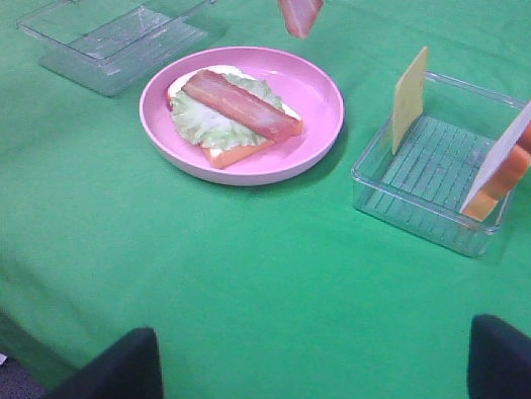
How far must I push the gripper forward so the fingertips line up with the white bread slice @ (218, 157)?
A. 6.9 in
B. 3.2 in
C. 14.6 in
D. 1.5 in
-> C.
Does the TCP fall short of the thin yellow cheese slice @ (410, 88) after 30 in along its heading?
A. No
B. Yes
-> A.
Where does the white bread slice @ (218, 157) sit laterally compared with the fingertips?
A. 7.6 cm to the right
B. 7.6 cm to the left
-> B.
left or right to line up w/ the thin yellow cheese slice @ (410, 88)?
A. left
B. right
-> B.
